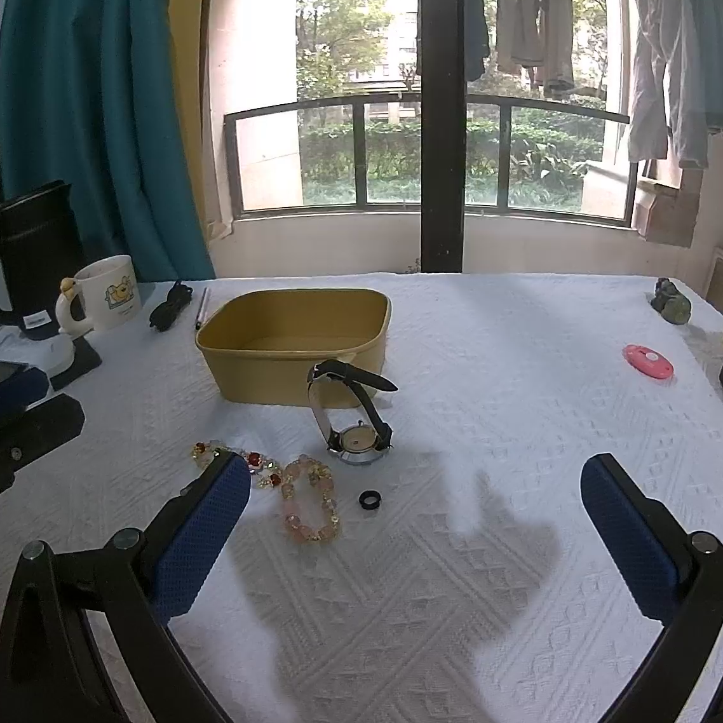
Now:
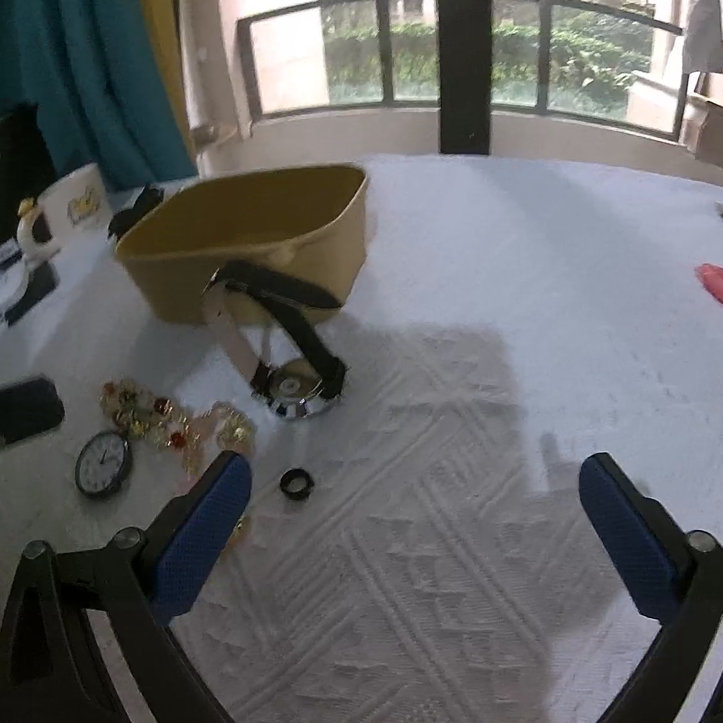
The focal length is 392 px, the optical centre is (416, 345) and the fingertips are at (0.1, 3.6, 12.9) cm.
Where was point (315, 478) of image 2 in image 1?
[381, 495]
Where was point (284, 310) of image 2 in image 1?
[362, 393]
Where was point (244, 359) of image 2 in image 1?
[325, 425]
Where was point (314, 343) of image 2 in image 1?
[374, 414]
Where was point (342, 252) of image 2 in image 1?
[377, 355]
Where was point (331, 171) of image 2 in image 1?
[363, 294]
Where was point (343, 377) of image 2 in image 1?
[390, 436]
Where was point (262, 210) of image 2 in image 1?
[301, 319]
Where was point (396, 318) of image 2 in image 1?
[414, 400]
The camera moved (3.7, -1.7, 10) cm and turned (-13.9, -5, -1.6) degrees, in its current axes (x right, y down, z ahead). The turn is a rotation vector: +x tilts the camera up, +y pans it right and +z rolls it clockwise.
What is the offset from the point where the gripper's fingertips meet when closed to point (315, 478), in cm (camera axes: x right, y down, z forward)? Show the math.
Match in image 1: (381, 495)
Lens distortion: small
Corrected for the turn = (381, 495) rotated by (13.9, 5, 1.6) degrees = (414, 392)
Parallax in x = 414 - 315 = 99 px
Pixels from centre = 414 - 416 = -2 px
Depth = (focal length * move right - pixels from centre * move ahead) / parallax = (392 * 3.7 - (-2) * 10) / 99 = (1450.4 - (-20)) / 99 = 1470.4 / 99 = 14.9 cm
Right of the camera: about -4.1 cm
Down from the camera: about 5.3 cm
Offset = (right, down, depth) - fingertips = (-4.1, 5.3, 14.9) - (0.1, 3.6, 12.9) = (-4.2, 1.7, 2.0) cm
Is that point where the fingertips would close? no
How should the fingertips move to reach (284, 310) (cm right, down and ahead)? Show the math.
Match in image 1: (362, 393)
Lens distortion: small
Corrected for the turn = (362, 393) rotated by (13.9, 5, 1.6) degrees = (397, 296)
Parallax in x = 397 - 284 = 113 px
Pixels from centre = 397 - 416 = -19 px
Depth = (focal length * move right - pixels from centre * move ahead) / parallax = (392 * 3.7 - (-19) * 10) / 113 = (1450.4 - (-190)) / 113 = 1640.4 / 113 = 14.5 cm
Right of the camera: about -5.1 cm
Down from the camera: about -1.3 cm
Offset = (right, down, depth) - fingertips = (-5.1, -1.3, 14.5) - (0.1, 3.6, 12.9) = (-5.2, -4.9, 1.6) cm
Is that point where the fingertips would close? no
